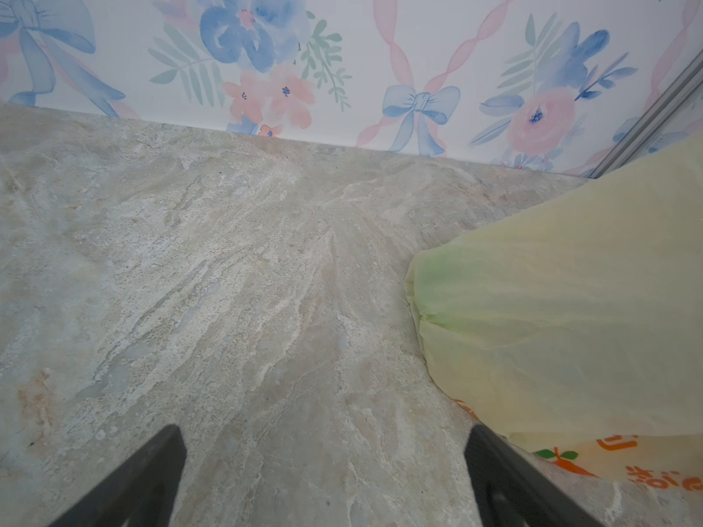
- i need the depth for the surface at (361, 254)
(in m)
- 0.364 meters
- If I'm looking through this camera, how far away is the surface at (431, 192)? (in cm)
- 49.7 centimeters
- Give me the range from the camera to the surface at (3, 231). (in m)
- 0.260 meters
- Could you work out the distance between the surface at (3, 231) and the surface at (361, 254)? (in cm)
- 36.2 centimeters
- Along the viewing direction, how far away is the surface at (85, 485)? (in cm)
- 17.0 centimeters
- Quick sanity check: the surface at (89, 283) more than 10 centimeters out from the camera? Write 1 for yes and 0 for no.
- 1
